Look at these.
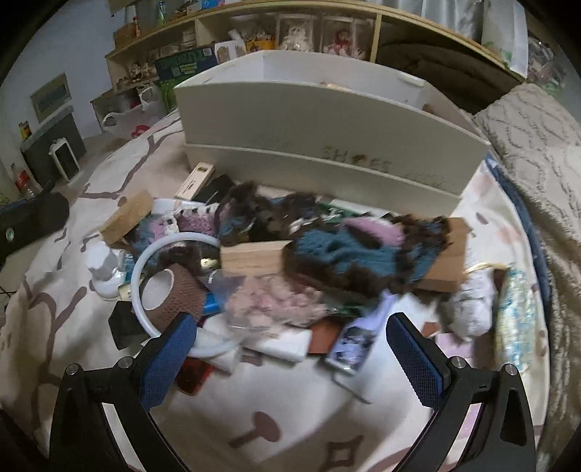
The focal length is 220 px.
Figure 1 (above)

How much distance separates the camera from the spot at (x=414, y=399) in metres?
0.117
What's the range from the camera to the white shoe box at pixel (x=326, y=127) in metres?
0.166
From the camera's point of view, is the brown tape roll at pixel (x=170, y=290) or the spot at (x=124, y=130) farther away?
spot at (x=124, y=130)
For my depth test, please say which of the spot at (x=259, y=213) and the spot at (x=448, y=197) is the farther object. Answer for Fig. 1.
spot at (x=448, y=197)
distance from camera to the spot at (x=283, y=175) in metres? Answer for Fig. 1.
0.217
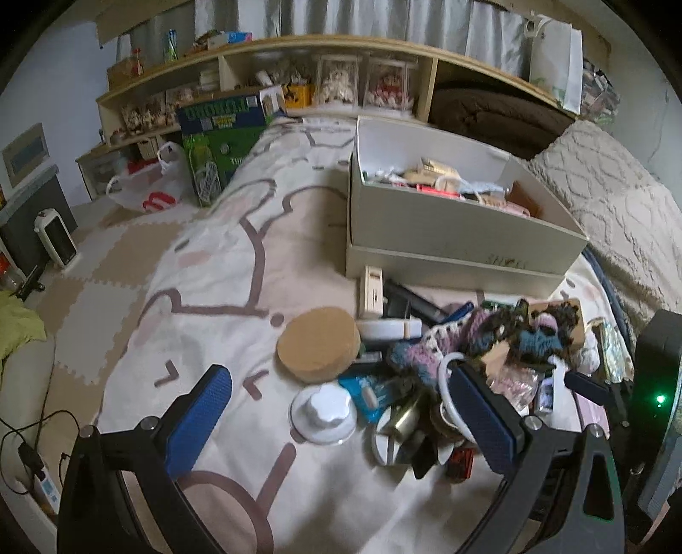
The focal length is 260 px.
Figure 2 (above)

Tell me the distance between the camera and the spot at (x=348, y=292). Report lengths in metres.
0.270
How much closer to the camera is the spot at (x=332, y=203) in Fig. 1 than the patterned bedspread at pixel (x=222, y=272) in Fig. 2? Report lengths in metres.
0.045
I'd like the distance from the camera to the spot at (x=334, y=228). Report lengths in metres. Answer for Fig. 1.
0.133
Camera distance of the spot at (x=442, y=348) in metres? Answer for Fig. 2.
0.192
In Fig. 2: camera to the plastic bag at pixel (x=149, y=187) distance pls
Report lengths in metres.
0.662
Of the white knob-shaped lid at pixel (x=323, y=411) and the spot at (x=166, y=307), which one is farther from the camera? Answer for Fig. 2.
spot at (x=166, y=307)
